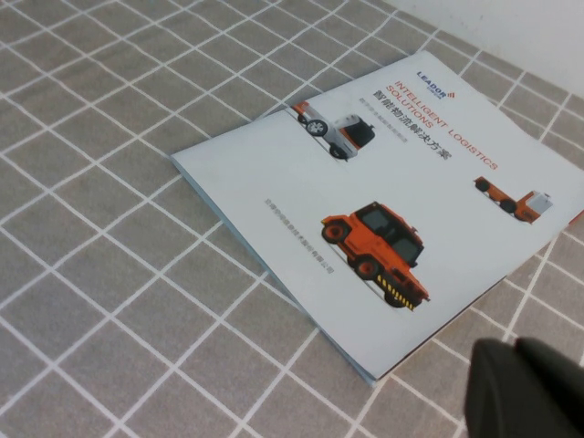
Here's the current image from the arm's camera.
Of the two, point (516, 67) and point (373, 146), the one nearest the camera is point (373, 146).
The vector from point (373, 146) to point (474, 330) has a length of 16.7 cm.
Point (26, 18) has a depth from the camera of 46.8 cm.
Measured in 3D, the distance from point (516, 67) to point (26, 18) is 45.5 cm.
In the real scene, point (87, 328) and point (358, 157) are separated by 23.4 cm, point to point.
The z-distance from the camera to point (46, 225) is 34.5 cm.
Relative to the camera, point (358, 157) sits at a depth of 43.2 cm.
